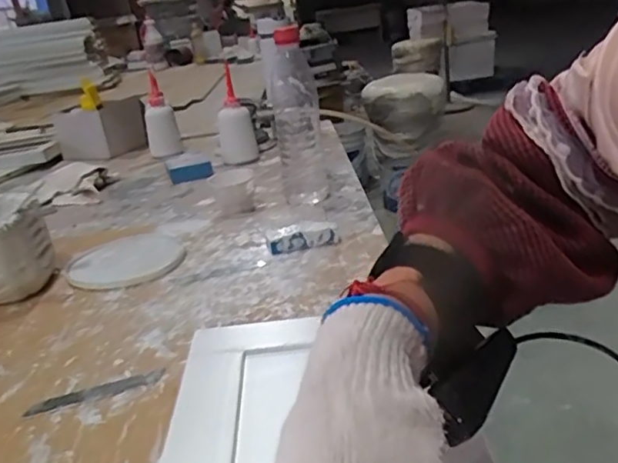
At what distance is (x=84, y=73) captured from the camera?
2530 millimetres

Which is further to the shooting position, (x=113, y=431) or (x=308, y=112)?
(x=308, y=112)

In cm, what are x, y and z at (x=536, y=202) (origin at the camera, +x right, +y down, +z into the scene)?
(11.3, -1.4, 30.9)

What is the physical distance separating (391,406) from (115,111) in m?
1.109

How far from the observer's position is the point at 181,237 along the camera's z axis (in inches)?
27.65

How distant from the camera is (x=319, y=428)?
0.229 metres

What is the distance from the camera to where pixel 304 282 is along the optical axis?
22.15 inches

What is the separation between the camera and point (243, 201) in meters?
0.766

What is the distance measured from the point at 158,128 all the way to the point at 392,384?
983 mm

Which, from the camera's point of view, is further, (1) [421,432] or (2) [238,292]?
(2) [238,292]

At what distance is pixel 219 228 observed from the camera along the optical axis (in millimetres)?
733

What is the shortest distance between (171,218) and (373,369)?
0.611 m

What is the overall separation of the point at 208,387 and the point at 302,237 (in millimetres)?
258

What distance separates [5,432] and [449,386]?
0.986 ft

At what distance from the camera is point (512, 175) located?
312 mm

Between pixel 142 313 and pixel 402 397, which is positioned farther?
pixel 142 313

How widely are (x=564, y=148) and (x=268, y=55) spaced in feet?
2.904

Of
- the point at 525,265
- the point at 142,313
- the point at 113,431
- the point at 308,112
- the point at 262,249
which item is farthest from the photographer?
the point at 308,112

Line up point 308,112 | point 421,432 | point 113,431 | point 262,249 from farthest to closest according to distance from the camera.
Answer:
1. point 308,112
2. point 262,249
3. point 113,431
4. point 421,432

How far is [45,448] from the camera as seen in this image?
15.05 inches

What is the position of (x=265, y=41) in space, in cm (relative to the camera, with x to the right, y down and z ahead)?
(-7.9, -34.6, 111.2)

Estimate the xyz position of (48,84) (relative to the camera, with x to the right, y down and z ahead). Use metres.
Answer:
(-1.088, -0.611, 2.519)

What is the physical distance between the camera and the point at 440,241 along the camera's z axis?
0.299 m
